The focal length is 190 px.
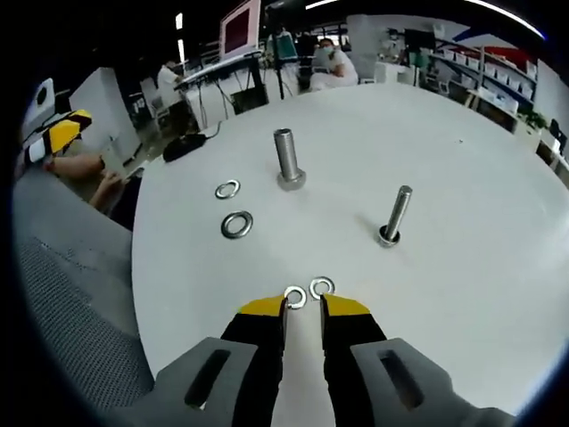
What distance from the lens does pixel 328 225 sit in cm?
17.1

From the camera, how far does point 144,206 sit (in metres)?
0.265

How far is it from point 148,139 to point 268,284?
199.99 inches

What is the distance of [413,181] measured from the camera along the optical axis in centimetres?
18.8

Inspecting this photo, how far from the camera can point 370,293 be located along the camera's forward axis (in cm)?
12.1

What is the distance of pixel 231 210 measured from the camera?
0.210 meters

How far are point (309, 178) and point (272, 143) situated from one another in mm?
122

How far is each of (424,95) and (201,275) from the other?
0.908 meters

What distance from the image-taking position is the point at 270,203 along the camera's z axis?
0.672 ft

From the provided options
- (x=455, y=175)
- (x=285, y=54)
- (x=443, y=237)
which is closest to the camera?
(x=443, y=237)

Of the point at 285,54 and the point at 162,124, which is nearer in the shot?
the point at 285,54

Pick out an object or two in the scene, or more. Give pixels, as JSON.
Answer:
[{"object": "white counter", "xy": [498, 232]}]

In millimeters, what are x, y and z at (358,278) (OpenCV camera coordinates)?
(56, 50, 131)

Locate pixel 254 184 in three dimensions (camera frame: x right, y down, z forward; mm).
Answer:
(-38, -37, 234)

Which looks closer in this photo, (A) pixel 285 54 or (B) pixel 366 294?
(B) pixel 366 294

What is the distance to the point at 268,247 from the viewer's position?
16.7 centimetres

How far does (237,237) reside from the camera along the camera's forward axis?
0.593 feet

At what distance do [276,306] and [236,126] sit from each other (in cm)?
42.5
